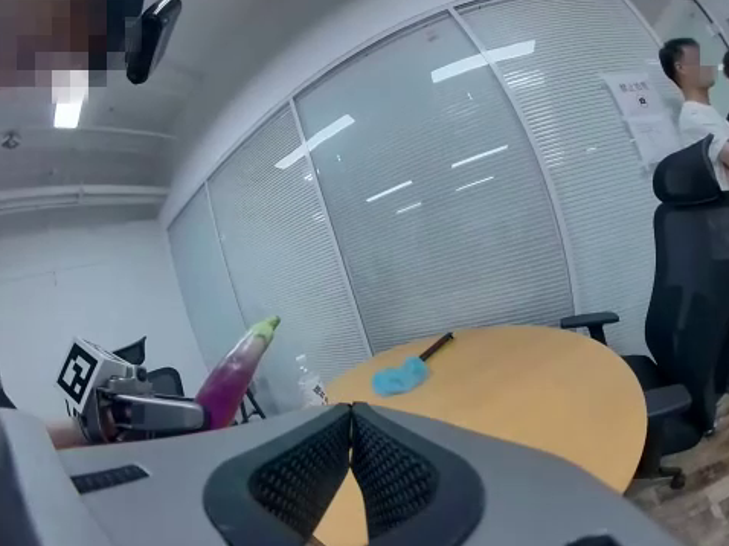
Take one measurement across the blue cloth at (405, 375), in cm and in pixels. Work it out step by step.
Actual size ≈ 19.2 cm
Edge pixels: (374, 388), (426, 367)
Size in the image = √((426 − 374)² + (388 − 367)²) = 56 px
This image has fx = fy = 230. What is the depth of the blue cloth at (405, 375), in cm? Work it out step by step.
Distance = focal length × actual size / size in the image = 230 × 19.2 / 56 = 78.9 cm
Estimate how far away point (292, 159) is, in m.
1.36
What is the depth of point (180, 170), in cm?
196.2
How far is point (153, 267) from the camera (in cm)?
216.1
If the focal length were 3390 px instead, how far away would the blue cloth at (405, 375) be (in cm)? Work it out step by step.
Distance = focal length × actual size / size in the image = 3390 × 19.2 / 56 = 1162.3 cm
